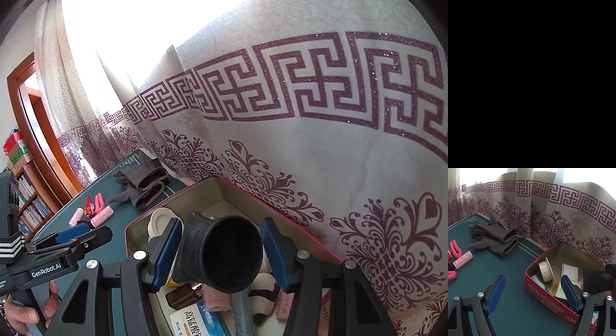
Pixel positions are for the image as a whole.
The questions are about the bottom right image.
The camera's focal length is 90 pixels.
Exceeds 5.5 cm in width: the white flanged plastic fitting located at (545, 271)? Nope
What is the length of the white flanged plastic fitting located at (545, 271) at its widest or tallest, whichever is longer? 4.9 cm
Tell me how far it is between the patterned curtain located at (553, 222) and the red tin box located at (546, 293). 18.4 cm
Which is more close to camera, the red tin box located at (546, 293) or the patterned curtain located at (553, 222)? The red tin box
